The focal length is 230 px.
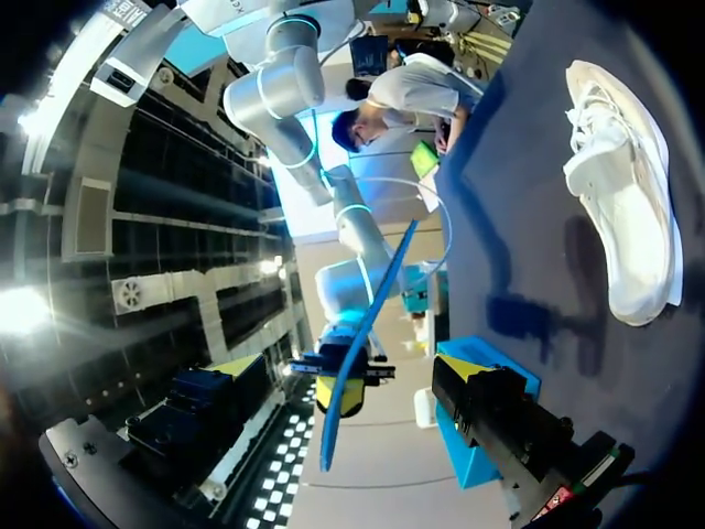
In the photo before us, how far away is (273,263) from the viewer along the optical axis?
6.667 meters

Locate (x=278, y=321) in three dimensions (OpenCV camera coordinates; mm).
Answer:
(-2188, 1552, 6703)

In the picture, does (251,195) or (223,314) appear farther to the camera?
(251,195)

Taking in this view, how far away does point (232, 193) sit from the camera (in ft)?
17.009

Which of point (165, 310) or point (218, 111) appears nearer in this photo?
point (165, 310)

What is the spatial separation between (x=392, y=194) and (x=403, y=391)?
2123 mm

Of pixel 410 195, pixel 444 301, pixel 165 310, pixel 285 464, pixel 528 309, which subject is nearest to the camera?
pixel 528 309

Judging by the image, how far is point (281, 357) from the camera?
667.7 centimetres

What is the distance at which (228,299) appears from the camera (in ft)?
16.514

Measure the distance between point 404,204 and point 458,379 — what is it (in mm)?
2159

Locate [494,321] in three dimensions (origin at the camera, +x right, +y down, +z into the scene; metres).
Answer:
(0.394, 0.141, 0.543)

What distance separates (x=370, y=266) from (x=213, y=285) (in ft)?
17.084

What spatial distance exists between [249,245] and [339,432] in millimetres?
5130

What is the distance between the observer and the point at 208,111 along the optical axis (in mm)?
3876

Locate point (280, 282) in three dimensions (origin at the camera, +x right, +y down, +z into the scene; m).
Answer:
(-2.142, 0.390, 6.896)

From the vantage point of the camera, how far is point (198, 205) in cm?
419.4

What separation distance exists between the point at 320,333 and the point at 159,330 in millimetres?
3256

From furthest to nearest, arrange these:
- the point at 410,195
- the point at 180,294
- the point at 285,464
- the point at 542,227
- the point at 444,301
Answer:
1. the point at 285,464
2. the point at 180,294
3. the point at 410,195
4. the point at 444,301
5. the point at 542,227

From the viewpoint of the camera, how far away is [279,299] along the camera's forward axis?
6.828 meters

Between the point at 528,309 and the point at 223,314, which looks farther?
the point at 223,314

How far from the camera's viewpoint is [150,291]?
10.008ft

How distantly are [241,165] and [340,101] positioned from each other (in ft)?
15.245

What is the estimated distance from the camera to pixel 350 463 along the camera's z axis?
63.16 inches
